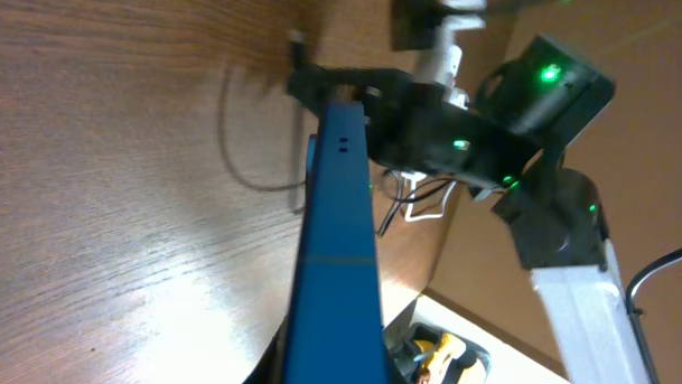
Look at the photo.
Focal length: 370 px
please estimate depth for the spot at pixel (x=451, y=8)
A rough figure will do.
27 cm.

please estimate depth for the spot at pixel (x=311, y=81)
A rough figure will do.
27 cm.

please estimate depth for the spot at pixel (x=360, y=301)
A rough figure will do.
7 cm.

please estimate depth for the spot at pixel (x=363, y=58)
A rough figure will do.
40 cm.

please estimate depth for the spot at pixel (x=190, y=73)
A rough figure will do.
24 cm.

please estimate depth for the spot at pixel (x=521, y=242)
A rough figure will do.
29 cm.

